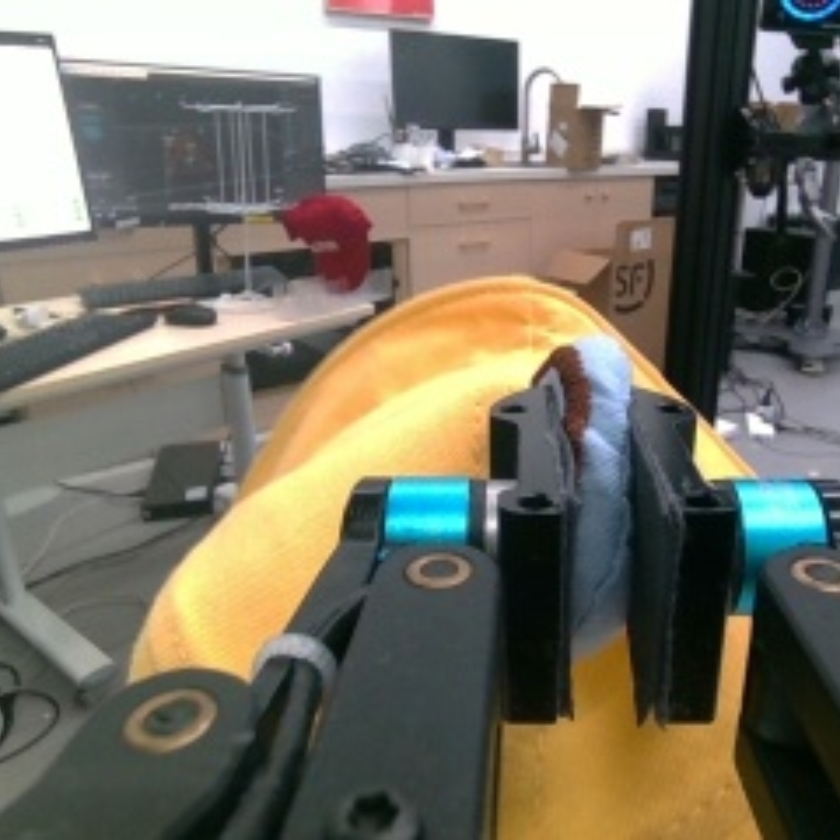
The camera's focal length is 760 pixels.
How long is it, the hat located at (323, 218)?
a) 0.7 feet b) 0.4 feet
a

Which has the larger distance to the camera, the cardboard box located at (617, 274) or the hat located at (323, 218)?
a) the cardboard box b) the hat
a

Checking: how far is the cardboard box located at (617, 274) from the hat located at (323, 218)?
a) 11.1 feet b) 22.9 feet c) 5.4 feet d) 47.2 feet
c

